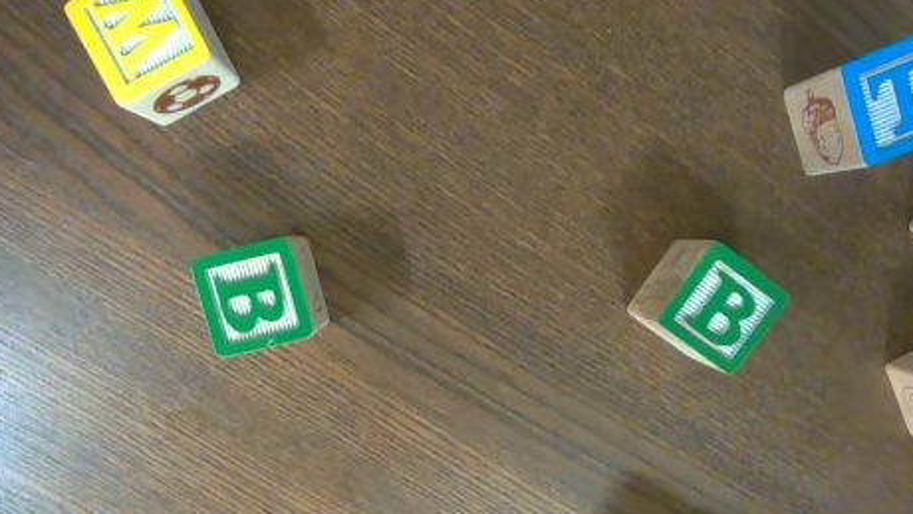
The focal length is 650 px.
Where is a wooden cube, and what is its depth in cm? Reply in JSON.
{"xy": [872, 110], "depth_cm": 18.4}
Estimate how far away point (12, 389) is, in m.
0.220
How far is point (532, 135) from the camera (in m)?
0.211
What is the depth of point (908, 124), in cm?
18.4
